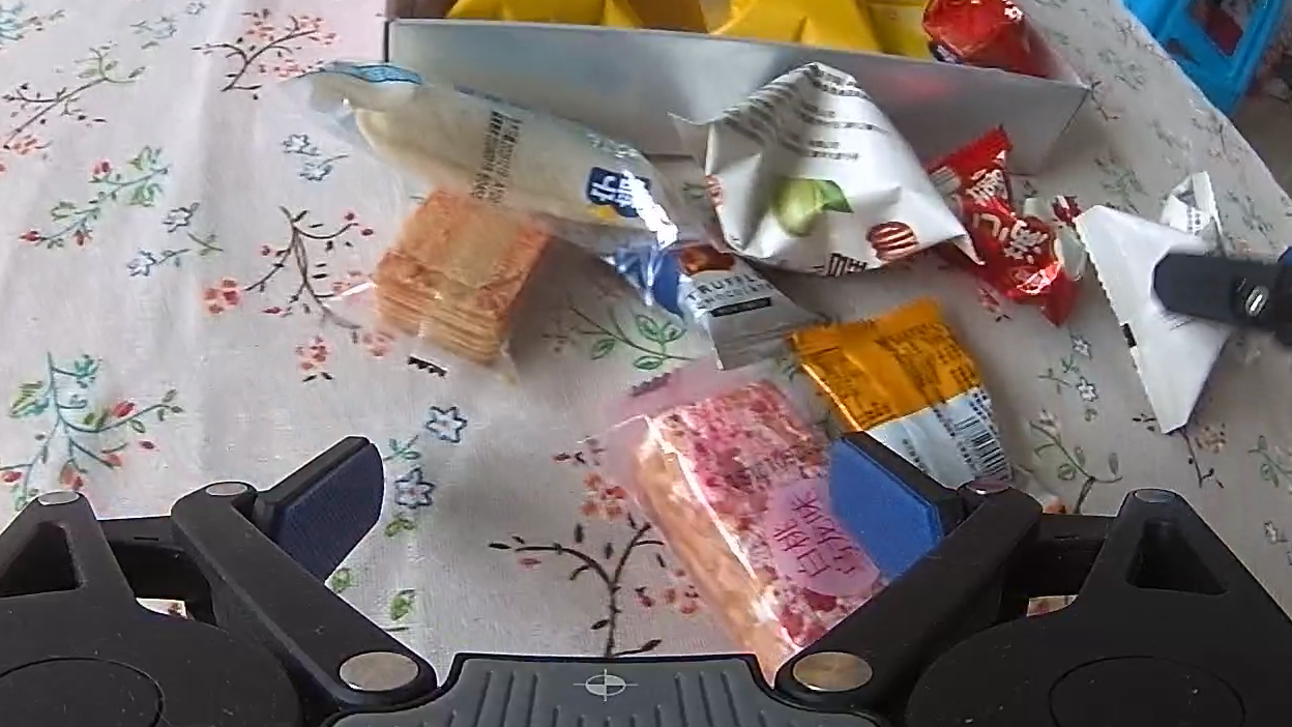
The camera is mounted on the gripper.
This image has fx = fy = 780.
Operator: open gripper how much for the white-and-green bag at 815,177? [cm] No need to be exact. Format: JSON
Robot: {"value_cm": 5}
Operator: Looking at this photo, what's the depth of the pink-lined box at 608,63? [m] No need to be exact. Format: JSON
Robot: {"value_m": 0.22}
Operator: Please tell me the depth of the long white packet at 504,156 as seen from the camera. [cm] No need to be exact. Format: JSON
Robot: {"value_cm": 19}
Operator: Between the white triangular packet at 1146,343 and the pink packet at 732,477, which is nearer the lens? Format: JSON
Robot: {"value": "pink packet"}
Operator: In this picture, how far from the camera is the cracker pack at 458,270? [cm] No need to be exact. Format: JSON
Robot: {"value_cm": 18}
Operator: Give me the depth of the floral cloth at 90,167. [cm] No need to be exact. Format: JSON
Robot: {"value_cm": 21}
